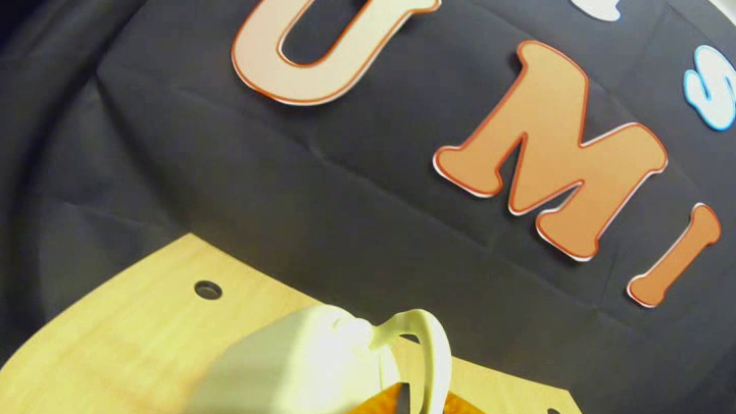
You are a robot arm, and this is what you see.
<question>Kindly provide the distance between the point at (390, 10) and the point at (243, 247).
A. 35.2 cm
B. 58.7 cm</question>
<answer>B.</answer>
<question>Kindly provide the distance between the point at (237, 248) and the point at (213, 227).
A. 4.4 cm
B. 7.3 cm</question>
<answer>B.</answer>
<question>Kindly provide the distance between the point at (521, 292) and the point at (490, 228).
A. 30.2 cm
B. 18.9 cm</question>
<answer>B.</answer>
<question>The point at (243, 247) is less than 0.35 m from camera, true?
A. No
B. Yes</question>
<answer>A.</answer>
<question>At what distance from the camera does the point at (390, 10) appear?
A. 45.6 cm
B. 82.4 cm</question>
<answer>A.</answer>
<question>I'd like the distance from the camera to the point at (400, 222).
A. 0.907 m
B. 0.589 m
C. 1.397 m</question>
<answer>B.</answer>
